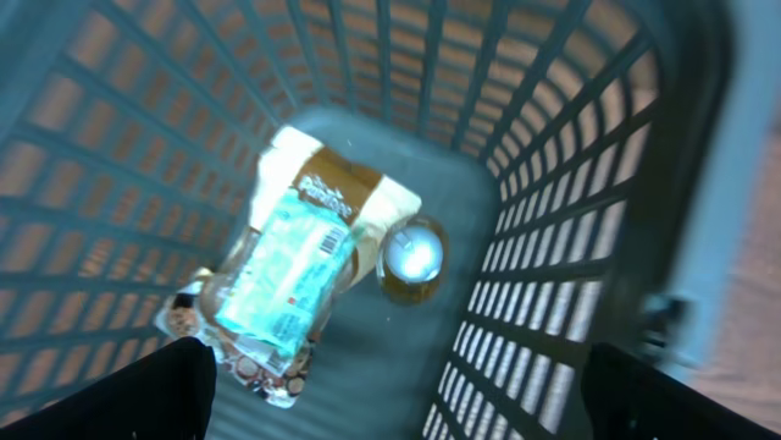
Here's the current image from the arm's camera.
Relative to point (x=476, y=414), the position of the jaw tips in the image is higher.
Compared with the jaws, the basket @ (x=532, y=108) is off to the right.
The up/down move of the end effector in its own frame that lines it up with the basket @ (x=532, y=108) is 23 mm up.
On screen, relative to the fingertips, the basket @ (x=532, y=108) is higher.
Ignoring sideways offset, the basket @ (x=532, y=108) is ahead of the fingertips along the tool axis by 202 mm.
